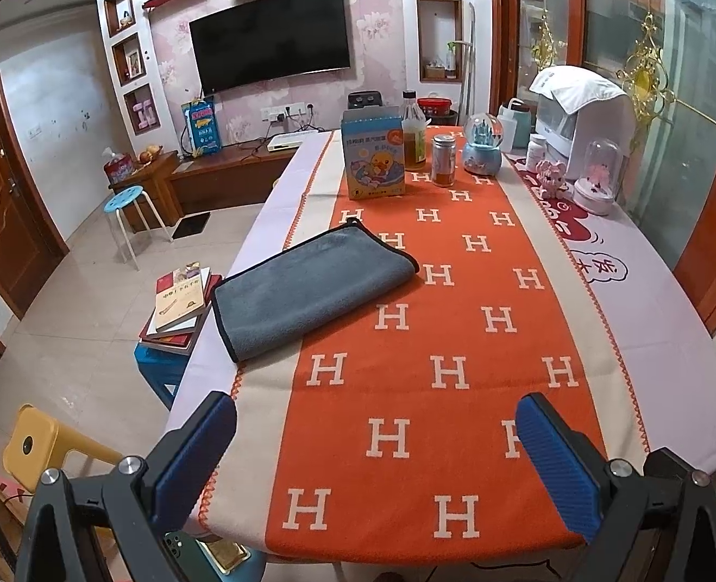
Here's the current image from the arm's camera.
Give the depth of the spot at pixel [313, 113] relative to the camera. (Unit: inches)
Approximately 86.2 inches.
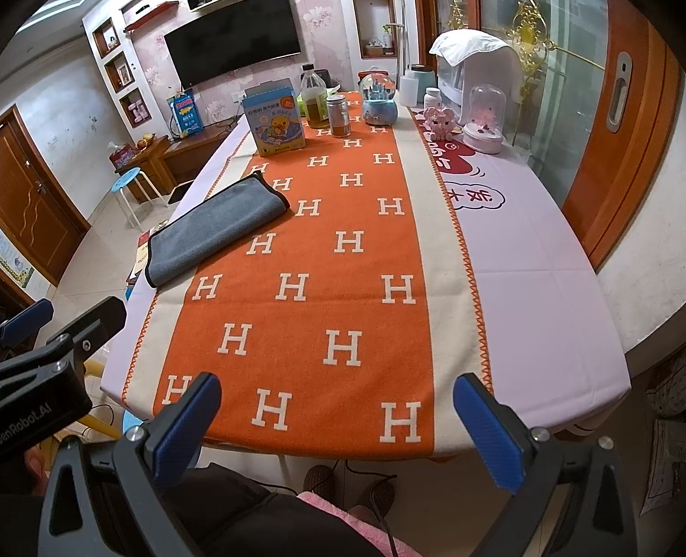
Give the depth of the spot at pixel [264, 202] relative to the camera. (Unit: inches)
Approximately 19.4 inches.
